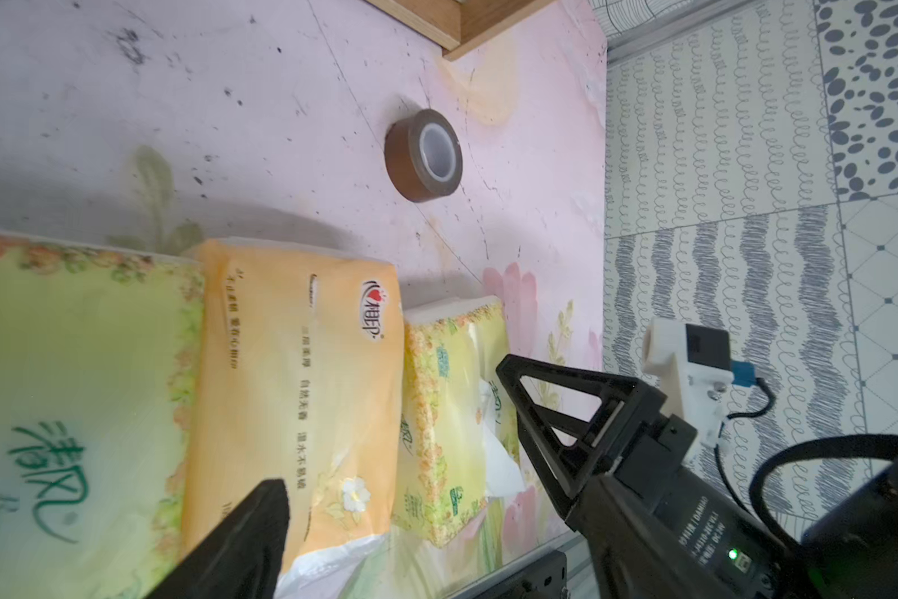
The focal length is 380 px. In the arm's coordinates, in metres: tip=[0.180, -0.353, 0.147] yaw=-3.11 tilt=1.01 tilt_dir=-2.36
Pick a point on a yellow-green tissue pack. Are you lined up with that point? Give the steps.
Yellow-green tissue pack: at (50, 334)
Where the gripper would land, going straight down: (278, 444)
Error right in the image ≈ -0.067 m
Error up in the image ≈ 0.039 m
Image right, in the arm's axes = (cos(yaw), sin(yaw)) = (cos(-3.11), sin(-3.11)) = (-1.000, -0.032)
Image up, in the arm's axes = (-sin(yaw), cos(yaw)) = (0.032, -1.000)
Move = error right · image right + error up · image up = -0.067 · (-1.000, -0.032) + 0.039 · (0.032, -1.000) = (0.068, -0.037) m
Goal = tip + move = (0.180, -0.353) + (0.068, -0.037) = (0.248, -0.390) m
Distance to move = √(0.068² + (-0.037)²) = 0.077 m
Lined up (within 0.02 m)? 0.077 ≥ 0.02, so no
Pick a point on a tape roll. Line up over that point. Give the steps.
Tape roll: at (422, 154)
Where the gripper would land, going straight down: (278, 444)
Error right in the image ≈ 0.100 m
Error up in the image ≈ 0.155 m
Image right, in the arm's axes = (cos(yaw), sin(yaw)) = (cos(-3.11), sin(-3.11)) = (-1.000, -0.032)
Image up, in the arm's axes = (-sin(yaw), cos(yaw)) = (0.032, -1.000)
Move = error right · image right + error up · image up = 0.100 · (-1.000, -0.032) + 0.155 · (0.032, -1.000) = (-0.095, -0.158) m
Goal = tip + move = (0.180, -0.353) + (-0.095, -0.158) = (0.085, -0.511) m
Distance to move = √((-0.095)² + (-0.158)²) = 0.184 m
Lined up before the move (within 0.02 m)? 0.184 ≥ 0.02, so no
